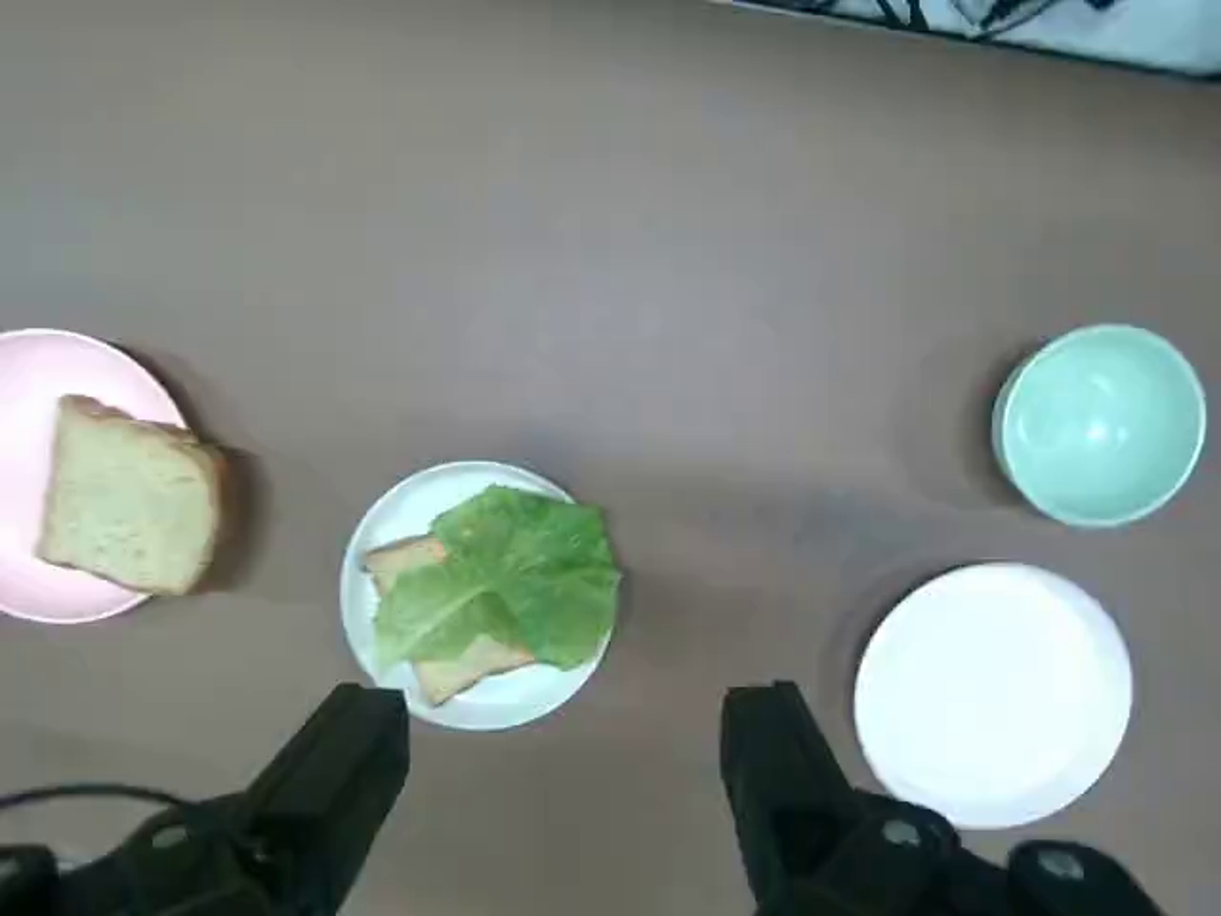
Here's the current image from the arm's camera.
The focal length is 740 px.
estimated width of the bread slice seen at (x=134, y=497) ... 0.115 metres
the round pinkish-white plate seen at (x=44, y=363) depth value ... 0.493 metres
